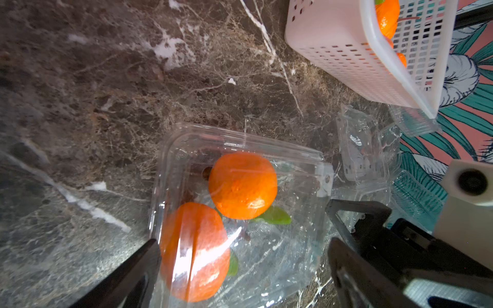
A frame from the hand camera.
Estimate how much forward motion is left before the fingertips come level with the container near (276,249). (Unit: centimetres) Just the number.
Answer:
10.2
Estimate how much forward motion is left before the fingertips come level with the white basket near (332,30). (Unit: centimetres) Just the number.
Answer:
12.1
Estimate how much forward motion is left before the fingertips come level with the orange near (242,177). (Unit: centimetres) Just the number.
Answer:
5.5
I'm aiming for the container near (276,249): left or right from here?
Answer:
right
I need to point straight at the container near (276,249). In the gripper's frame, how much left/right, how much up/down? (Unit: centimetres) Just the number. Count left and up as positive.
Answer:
[-5.0, -15.0]
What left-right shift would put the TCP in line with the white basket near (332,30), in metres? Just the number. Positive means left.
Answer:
-0.082
